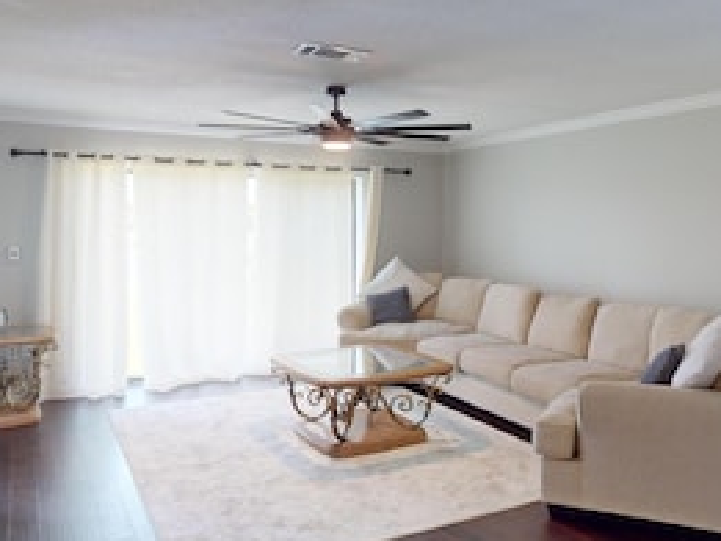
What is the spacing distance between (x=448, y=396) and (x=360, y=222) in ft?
7.57

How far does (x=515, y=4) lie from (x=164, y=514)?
9.97 ft

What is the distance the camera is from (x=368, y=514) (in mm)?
3532

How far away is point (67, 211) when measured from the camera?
5.80m

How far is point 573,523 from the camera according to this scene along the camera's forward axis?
343 cm

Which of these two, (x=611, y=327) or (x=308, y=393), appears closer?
(x=611, y=327)

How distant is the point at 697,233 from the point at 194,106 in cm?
384

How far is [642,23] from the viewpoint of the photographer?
2.89m

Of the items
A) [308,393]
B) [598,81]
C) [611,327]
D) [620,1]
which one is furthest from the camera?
[308,393]

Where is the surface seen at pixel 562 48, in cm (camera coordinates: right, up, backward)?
(106, 117, -334)

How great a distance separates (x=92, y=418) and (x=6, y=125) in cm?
250

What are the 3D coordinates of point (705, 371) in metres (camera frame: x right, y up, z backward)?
(1.71, -0.49, -3.21)

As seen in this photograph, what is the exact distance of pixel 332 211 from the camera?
6860mm

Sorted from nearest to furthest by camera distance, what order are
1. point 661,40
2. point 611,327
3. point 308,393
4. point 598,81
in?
1. point 661,40
2. point 598,81
3. point 611,327
4. point 308,393

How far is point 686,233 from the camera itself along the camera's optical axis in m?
4.72

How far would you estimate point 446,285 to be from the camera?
6800mm

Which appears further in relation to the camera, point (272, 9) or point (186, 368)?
point (186, 368)

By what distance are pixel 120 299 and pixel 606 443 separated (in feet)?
14.3

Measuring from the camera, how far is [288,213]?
6.64 m

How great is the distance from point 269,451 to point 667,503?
2.43m

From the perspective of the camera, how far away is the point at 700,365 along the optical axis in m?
3.24

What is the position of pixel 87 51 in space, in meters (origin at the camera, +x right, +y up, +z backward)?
(-1.44, 1.18, -3.55)
